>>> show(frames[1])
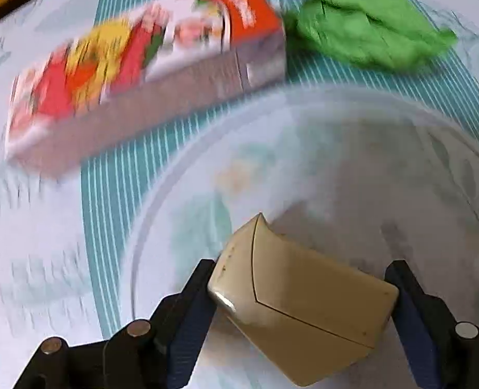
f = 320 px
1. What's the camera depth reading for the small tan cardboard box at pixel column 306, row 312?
94 mm.
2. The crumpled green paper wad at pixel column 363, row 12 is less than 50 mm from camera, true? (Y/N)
N.
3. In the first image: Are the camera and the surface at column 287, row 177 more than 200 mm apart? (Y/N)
N.
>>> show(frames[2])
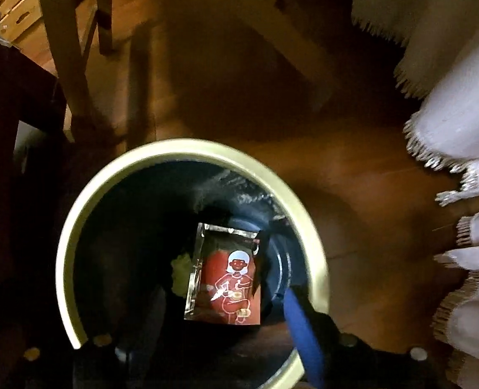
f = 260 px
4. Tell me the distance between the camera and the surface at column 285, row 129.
446 mm.
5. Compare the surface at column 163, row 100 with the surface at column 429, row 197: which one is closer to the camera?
The surface at column 429, row 197.
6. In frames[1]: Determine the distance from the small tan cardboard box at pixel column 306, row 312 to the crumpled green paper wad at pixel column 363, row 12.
126 mm.
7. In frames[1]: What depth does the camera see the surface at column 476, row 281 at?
111 mm.
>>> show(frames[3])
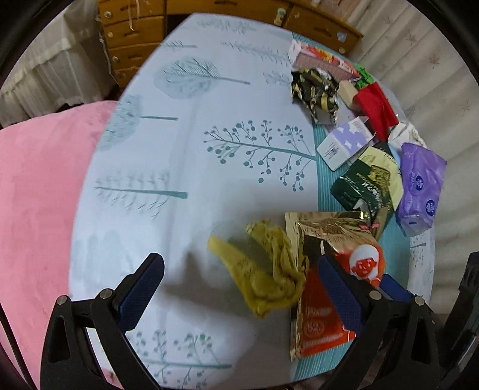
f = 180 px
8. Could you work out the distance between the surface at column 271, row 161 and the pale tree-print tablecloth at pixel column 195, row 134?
82 mm.
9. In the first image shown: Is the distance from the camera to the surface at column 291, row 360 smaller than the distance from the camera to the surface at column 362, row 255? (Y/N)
Y.
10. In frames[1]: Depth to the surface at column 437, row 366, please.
60 mm.
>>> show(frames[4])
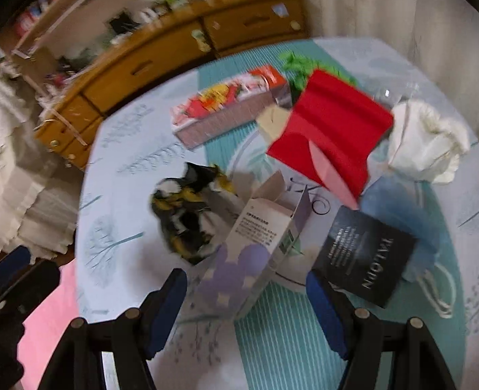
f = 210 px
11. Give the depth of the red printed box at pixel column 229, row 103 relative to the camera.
201 mm.
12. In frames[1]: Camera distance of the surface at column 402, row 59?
118 mm.
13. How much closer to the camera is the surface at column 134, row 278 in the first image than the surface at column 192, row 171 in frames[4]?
28 mm.
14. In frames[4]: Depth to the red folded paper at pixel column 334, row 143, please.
167 mm.
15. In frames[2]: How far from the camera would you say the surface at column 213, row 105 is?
482 mm.
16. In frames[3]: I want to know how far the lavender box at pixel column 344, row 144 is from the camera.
167 mm.
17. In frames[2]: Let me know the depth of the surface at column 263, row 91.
469 mm.
